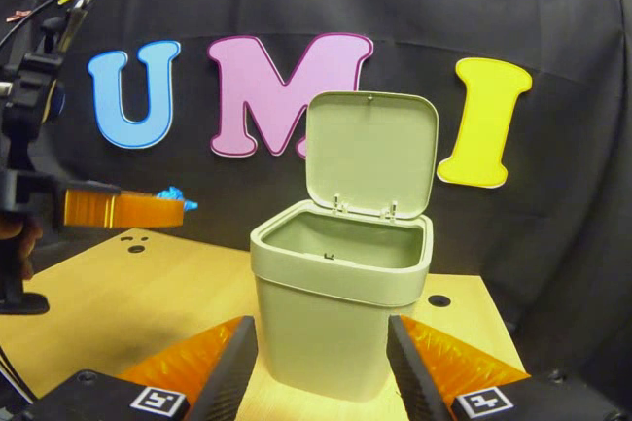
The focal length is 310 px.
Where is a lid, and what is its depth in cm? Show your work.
Pixel: (372, 129)
Edges: (306, 149), (435, 158)
Apparent size = sqrt((435 - 306)^2 + (158 - 149)^2) = 129 px
Actual size ≈ 19.2 cm
Depth = focal length * actual size / apparent size = 310 * 19.2 / 129 = 46.1 cm
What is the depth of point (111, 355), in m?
0.376
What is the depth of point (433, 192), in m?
0.636
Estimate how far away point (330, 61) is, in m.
0.568
